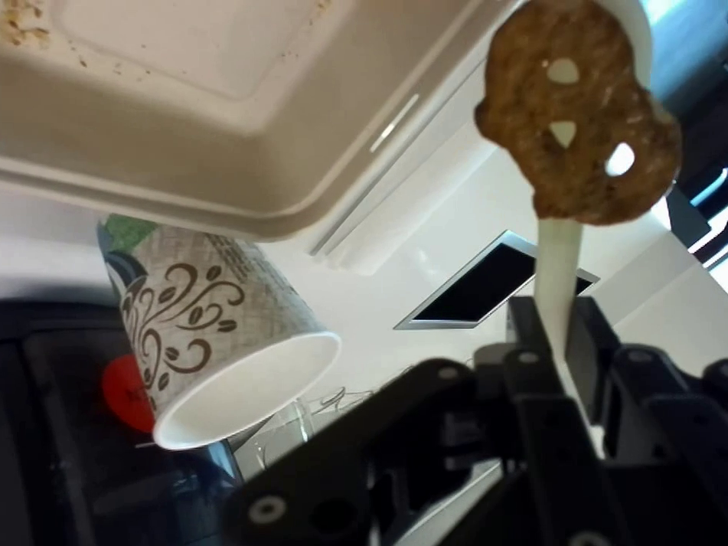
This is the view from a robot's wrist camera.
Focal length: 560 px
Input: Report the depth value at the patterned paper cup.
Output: 237 mm
